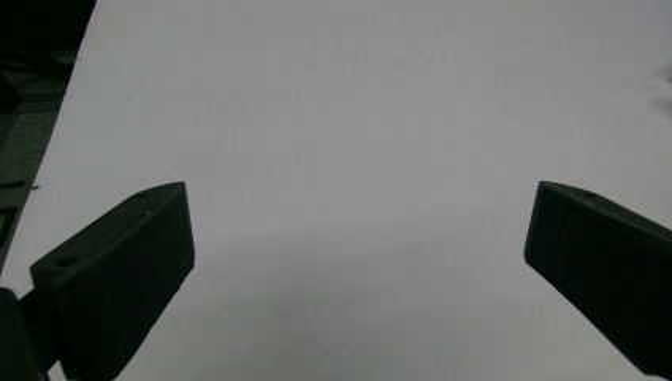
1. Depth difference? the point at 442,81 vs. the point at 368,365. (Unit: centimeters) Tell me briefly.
My estimate is 12.3cm.
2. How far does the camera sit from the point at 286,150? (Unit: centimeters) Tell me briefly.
Roughly 22.1cm from the viewpoint.
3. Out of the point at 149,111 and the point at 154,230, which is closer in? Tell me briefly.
the point at 154,230
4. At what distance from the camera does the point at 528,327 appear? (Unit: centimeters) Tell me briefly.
16.2cm from the camera.
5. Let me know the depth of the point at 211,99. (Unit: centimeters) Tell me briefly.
I'd estimate 24.8cm.
